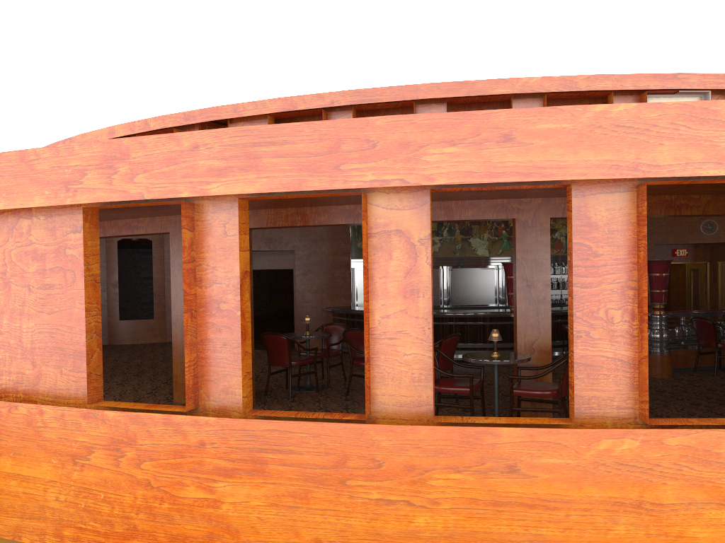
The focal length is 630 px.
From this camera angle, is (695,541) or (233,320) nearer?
(695,541)

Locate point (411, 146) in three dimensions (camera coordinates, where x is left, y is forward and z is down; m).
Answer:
(-0.30, 3.81, -0.81)

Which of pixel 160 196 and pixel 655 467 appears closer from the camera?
pixel 655 467

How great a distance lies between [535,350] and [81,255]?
4282 mm

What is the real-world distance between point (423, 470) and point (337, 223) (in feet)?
11.3

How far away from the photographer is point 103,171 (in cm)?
438

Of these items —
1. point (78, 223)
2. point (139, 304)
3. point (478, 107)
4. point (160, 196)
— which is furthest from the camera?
point (139, 304)

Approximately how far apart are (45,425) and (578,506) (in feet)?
12.3

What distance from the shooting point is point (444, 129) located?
12.4ft

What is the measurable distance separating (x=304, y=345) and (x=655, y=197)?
34.2 ft

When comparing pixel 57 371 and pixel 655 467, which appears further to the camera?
pixel 57 371

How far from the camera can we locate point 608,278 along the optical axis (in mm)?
3873

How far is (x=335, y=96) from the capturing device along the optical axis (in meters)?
6.77

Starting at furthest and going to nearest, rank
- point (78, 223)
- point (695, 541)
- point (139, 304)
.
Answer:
point (139, 304) > point (78, 223) > point (695, 541)

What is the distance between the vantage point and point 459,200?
640 centimetres

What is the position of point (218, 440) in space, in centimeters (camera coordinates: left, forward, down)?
(95, 415, 106)

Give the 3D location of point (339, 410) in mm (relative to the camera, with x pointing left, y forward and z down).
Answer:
(256, 6972, 1448)

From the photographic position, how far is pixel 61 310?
4.84 m

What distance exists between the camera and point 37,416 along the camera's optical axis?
184 inches

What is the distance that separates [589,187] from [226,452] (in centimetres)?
287

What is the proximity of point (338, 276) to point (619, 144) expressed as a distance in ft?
39.7

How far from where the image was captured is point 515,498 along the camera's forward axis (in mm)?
3757

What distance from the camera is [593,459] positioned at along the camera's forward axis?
3689mm
